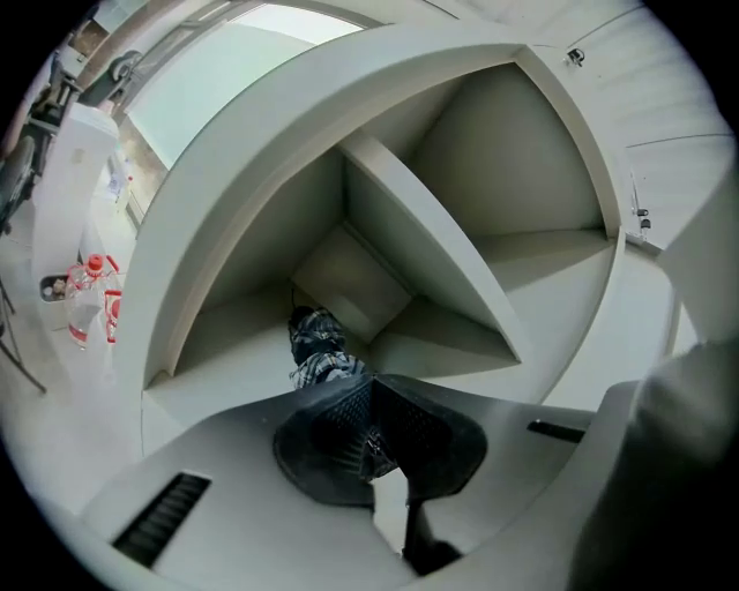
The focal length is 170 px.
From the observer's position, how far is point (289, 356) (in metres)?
0.212

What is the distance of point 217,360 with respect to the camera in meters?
0.120

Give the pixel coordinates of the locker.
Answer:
(230, 267)

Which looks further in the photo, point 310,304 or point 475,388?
point 310,304

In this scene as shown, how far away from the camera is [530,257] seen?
0.242 meters

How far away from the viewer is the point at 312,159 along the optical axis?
6.5 cm

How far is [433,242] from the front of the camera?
0.112 metres

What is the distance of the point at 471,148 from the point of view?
222 mm

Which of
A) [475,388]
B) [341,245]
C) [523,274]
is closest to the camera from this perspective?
[475,388]

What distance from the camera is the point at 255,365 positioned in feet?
0.508

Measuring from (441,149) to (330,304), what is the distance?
45.7 cm

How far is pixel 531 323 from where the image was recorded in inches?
7.06

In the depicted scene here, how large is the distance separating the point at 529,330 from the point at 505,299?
0.115 metres

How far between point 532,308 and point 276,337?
0.360 m

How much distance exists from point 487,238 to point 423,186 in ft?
1.344

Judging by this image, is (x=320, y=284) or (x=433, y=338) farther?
(x=320, y=284)

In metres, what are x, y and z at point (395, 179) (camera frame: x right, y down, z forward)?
(0.016, -0.071, 0.098)

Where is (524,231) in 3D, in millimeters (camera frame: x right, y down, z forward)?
(309, -123, 270)
